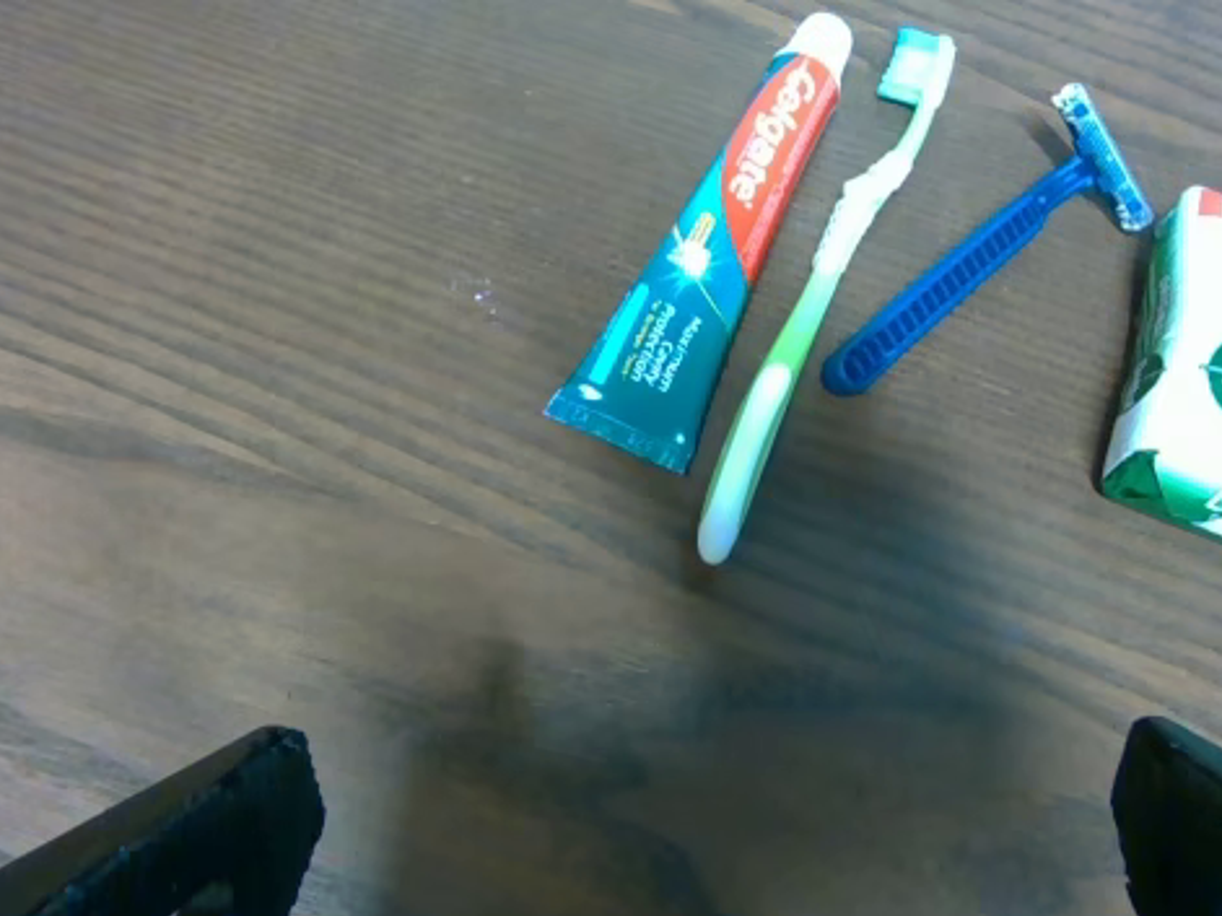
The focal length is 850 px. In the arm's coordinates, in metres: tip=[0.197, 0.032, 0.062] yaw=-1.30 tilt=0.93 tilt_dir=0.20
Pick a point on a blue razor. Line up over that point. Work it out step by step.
Blue razor: pixel (1096, 169)
Where the gripper would land: (649, 819)
Gap right in the image ≈ 0.118 m
Gap up in the image ≈ 0.168 m
Image right, in the arm's axes = (cos(yaw), sin(yaw)) = (cos(-1.30), sin(-1.30)) = (0.267, -0.964)
Image up, in the arm's axes = (-sin(yaw), cos(yaw)) = (0.964, 0.267)
Move = gap right * image right + gap up * image up = 0.118 * (0.267, -0.964) + 0.168 * (0.964, 0.267) = (0.193, -0.069) m
New position = tip + move = (0.197, 0.032) + (0.193, -0.069) = (0.390, -0.037) m
Distance to move = sqrt(0.193^2 + (-0.069)^2) = 0.205 m
Lined up before the move (within 0.02 m)? 0.205 >= 0.02, so no
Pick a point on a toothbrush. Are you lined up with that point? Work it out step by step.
Toothbrush: pixel (924, 55)
Where the gripper would land: (649, 819)
Gap right in the image ≈ 0.076 m
Gap up in the image ≈ 0.213 m
Image right, in the arm's axes = (cos(yaw), sin(yaw)) = (cos(-1.30), sin(-1.30)) = (0.267, -0.964)
Image up, in the arm's axes = (-sin(yaw), cos(yaw)) = (0.964, 0.267)
Move = gap right * image right + gap up * image up = 0.076 * (0.267, -0.964) + 0.213 * (0.964, 0.267) = (0.226, -0.016) m
New position = tip + move = (0.197, 0.032) + (0.226, -0.016) = (0.423, 0.016) m
Distance to move = sqrt(0.226^2 + (-0.016)^2) = 0.227 m
Lined up (within 0.02 m)? 0.227 >= 0.02, so no
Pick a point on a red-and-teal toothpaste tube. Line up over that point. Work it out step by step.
Red-and-teal toothpaste tube: pixel (634, 398)
Where the gripper would land: (649, 819)
Gap right in the image ≈ -0.007 m
Gap up in the image ≈ 0.088 m
Image right, in the arm's axes = (cos(yaw), sin(yaw)) = (cos(-1.30), sin(-1.30)) = (0.267, -0.964)
Image up, in the arm's axes = (-sin(yaw), cos(yaw)) = (0.964, 0.267)
Move = gap right * image right + gap up * image up = -0.007 * (0.267, -0.964) + 0.088 * (0.964, 0.267) = (0.083, 0.030) m
New position = tip + move = (0.197, 0.032) + (0.083, 0.030) = (0.280, 0.062) m
Distance to move = sqrt(0.083^2 + 0.030^2) = 0.088 m
Lined up before the move (within 0.02 m)? 0.088 >= 0.02, so no
